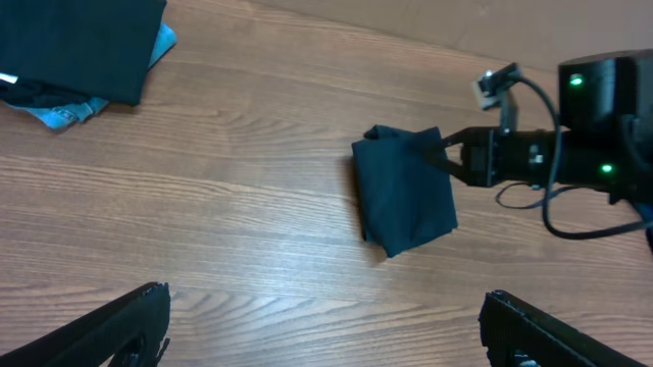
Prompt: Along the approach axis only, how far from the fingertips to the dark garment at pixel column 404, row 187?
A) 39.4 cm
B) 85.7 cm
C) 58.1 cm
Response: A) 39.4 cm

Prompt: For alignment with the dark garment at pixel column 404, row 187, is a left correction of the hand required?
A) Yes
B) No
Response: B) No

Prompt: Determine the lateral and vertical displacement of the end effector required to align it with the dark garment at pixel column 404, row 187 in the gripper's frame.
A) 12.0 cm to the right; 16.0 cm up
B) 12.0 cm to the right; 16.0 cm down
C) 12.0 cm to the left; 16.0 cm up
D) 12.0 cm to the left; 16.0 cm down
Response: B) 12.0 cm to the right; 16.0 cm down

